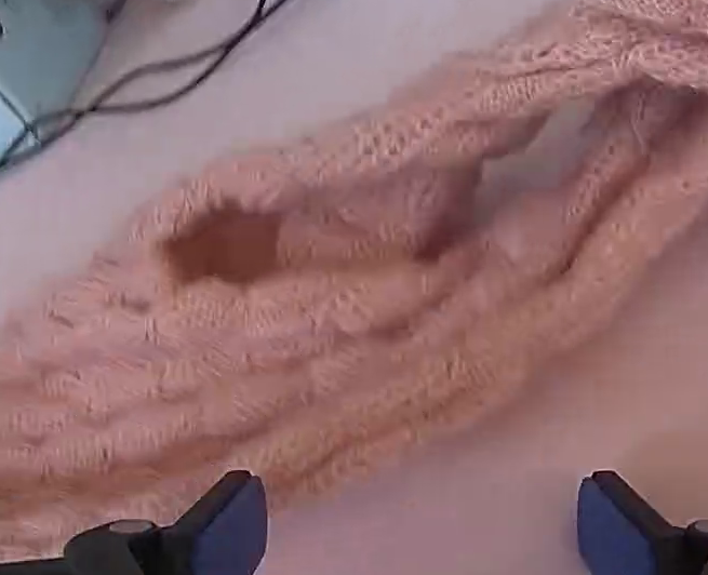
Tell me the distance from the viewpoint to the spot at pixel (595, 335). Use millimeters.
About 186 millimeters
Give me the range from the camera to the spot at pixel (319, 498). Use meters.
About 0.177 meters
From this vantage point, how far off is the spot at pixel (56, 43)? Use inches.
About 22.2 inches
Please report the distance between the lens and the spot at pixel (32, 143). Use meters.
About 0.524 meters
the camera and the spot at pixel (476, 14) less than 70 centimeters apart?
Yes
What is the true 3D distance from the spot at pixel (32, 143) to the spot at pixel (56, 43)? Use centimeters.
About 9.2 centimeters
